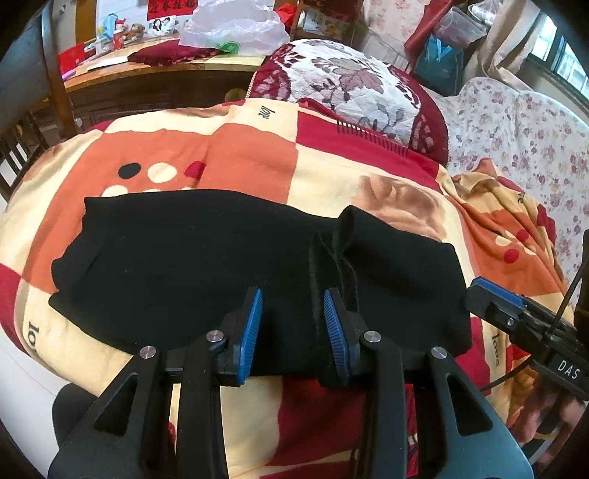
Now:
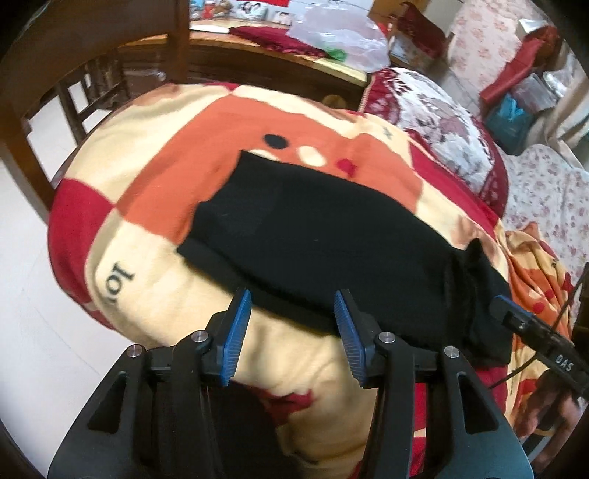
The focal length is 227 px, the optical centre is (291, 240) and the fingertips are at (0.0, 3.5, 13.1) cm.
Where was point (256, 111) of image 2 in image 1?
[118, 145]
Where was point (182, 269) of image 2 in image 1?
[61, 318]
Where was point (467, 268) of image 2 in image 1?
[342, 252]
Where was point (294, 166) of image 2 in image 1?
[128, 196]
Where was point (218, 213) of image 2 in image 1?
[59, 268]
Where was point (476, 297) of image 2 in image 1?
[358, 286]
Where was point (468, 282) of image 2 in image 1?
[343, 270]
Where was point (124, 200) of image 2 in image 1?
[26, 269]
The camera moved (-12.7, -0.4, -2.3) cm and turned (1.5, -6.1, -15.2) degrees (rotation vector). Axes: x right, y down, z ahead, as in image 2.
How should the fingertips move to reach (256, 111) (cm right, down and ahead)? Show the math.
Match in image 1: (118, 145)
Lens distortion: too large to triangulate
Depth ≈ 28.0 cm
Right of the camera ≈ -4.9 cm
Down from the camera ≈ -18.1 cm
From the fingertips = (right, down, depth) − fingertips = (-4.9, -18.1, 28.0) − (0.0, 3.5, 13.1) = (-4.9, -21.6, 14.9) cm
Between the fingers? no
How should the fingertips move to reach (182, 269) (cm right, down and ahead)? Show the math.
Match in image 1: (61, 318)
Lens distortion: too large to triangulate
Depth ≈ 16.0 cm
Right of the camera ≈ -8.4 cm
Down from the camera ≈ 2.2 cm
From the fingertips = (right, down, depth) − fingertips = (-8.4, 2.2, 16.0) − (0.0, 3.5, 13.1) = (-8.4, -1.3, 2.9) cm
Between the fingers? no
